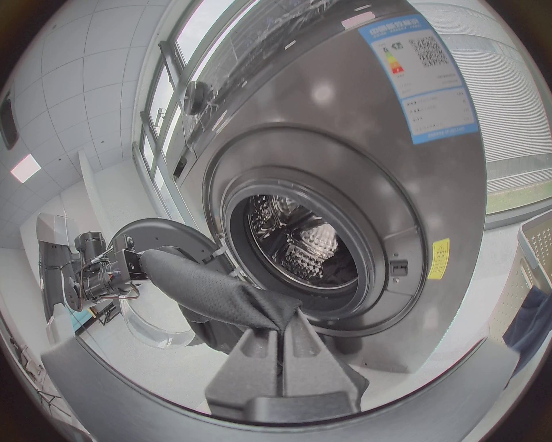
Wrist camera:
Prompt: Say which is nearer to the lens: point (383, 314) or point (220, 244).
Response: point (383, 314)

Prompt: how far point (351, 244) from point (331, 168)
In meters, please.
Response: 0.092 meters

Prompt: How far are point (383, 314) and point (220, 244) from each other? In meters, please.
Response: 0.411 meters

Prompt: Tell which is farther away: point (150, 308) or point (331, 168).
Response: point (150, 308)

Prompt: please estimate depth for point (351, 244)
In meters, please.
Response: 0.168 meters

